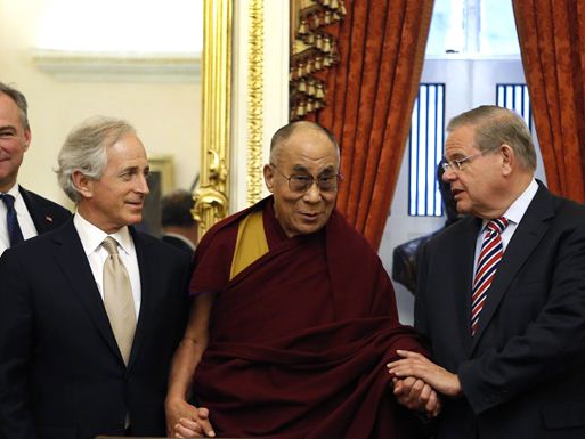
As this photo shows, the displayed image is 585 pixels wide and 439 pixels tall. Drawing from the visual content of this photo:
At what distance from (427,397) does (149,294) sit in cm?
103

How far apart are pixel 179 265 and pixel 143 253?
0.16m

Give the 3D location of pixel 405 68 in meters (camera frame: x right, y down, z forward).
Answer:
(0.60, -0.80, 6.26)

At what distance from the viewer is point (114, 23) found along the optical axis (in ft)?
20.3

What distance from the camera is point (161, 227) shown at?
19.7 feet

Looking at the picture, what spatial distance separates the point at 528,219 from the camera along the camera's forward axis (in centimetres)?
408

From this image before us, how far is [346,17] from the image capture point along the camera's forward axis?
6271 millimetres

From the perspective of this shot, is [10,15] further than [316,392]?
Yes

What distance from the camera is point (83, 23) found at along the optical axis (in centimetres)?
619

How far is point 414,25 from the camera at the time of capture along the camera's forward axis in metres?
6.28

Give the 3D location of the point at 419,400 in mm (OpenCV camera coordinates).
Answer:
(428, 613, 3995)

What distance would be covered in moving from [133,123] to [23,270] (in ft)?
7.31

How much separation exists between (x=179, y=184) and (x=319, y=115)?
83 cm

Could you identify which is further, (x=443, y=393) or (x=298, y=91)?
(x=298, y=91)

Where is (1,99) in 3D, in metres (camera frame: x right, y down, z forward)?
(-1.10, -0.45, 4.45)

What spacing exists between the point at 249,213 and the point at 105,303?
69 cm

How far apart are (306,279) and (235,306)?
10.7 inches

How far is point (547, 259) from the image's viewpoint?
13.0 ft

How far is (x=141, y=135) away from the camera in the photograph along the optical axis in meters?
6.10

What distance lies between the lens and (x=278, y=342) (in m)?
4.09

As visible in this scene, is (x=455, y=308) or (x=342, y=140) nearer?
(x=455, y=308)
